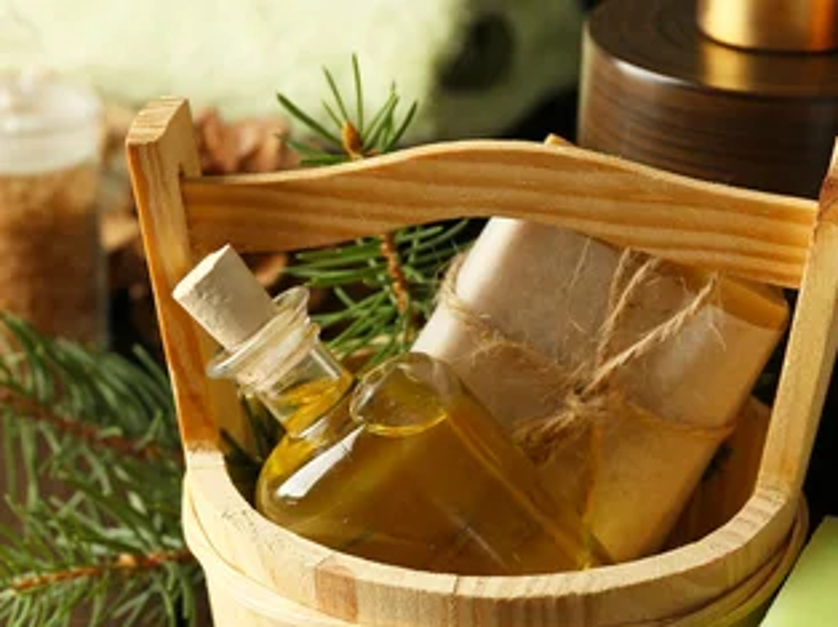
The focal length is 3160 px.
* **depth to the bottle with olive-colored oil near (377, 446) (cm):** 72.3
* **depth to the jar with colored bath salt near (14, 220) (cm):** 93.8
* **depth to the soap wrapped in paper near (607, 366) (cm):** 75.1
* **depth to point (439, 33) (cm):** 101.1
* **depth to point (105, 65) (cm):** 107.4
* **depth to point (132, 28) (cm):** 106.3
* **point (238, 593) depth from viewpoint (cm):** 72.9
